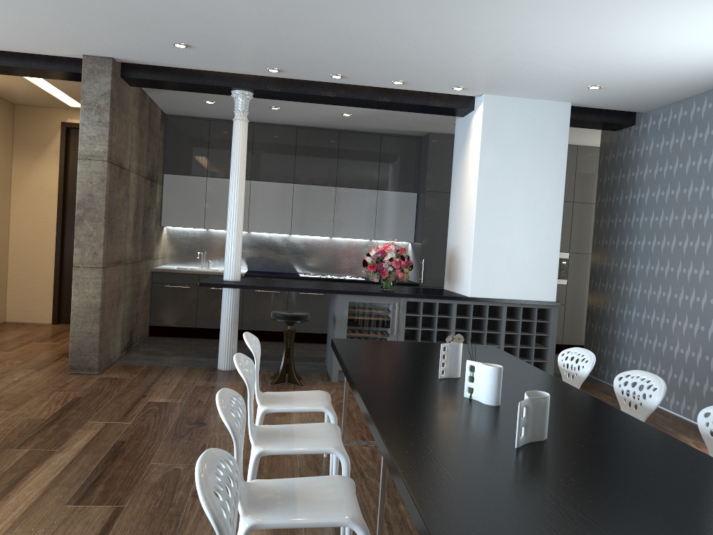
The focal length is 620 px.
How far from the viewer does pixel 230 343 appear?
645cm

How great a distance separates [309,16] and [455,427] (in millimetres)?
3189

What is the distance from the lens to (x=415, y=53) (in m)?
5.08

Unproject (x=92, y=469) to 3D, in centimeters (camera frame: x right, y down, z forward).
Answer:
(-154, 118, 361)

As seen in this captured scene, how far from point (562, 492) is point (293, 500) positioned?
1.01 meters

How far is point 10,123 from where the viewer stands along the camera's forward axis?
8.33 m

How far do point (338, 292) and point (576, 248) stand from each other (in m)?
4.28

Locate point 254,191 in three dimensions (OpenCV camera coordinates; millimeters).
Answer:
(-1426, -1056, 8632)

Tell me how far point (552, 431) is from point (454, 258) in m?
4.58

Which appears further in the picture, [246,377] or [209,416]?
[209,416]

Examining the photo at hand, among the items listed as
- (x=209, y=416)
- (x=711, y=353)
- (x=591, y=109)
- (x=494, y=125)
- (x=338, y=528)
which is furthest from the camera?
(x=591, y=109)

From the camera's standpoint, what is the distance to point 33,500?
10.4ft

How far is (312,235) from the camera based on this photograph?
8.76 metres

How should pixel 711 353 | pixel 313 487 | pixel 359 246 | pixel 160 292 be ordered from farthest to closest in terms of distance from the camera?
pixel 359 246 → pixel 160 292 → pixel 711 353 → pixel 313 487

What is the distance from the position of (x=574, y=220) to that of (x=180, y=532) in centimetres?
733

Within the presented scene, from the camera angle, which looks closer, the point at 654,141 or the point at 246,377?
the point at 246,377

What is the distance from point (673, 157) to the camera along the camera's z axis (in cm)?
605

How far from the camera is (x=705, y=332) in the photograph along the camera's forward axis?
17.9 ft

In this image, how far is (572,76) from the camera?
5419mm

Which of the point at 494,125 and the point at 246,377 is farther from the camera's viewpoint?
the point at 494,125

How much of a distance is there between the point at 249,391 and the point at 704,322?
14.6ft

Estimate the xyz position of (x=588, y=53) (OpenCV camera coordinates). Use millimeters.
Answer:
(1804, -1658, 4797)

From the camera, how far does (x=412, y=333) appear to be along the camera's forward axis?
21.7 ft
